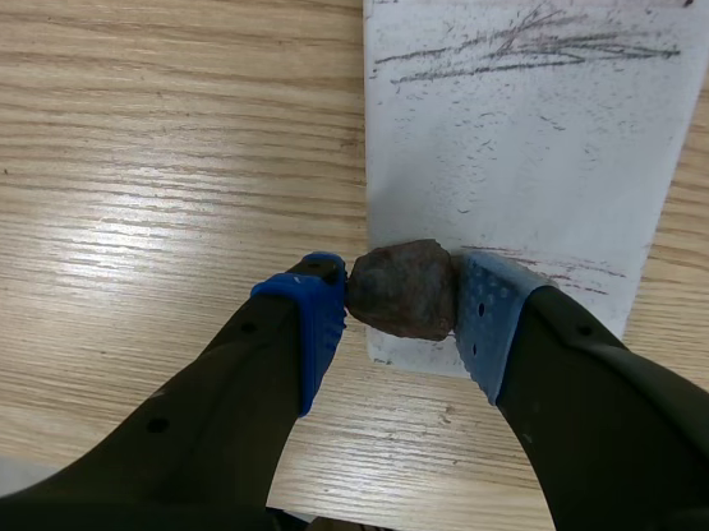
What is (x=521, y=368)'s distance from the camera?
110mm

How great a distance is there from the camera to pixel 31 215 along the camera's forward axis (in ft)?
0.49

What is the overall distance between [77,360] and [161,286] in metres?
0.06

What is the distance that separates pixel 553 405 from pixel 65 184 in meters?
0.14

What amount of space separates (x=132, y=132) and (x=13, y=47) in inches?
1.33

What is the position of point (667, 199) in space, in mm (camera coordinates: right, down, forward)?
(70, -15, 111)

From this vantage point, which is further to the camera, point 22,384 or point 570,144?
point 22,384

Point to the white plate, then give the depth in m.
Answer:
[547, 142], 0.098 m

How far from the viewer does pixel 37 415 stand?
199 mm

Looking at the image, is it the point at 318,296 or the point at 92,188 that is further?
the point at 92,188

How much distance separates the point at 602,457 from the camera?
0.281ft

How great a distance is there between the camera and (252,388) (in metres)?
0.09

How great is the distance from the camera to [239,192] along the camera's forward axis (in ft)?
0.43

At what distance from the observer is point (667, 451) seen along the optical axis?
0.234 feet

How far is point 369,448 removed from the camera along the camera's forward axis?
0.17 metres

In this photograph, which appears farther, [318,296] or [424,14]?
[318,296]

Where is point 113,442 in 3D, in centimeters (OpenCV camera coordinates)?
(-3.5, 2.6, 7.3)

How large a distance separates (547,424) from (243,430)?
0.200ft
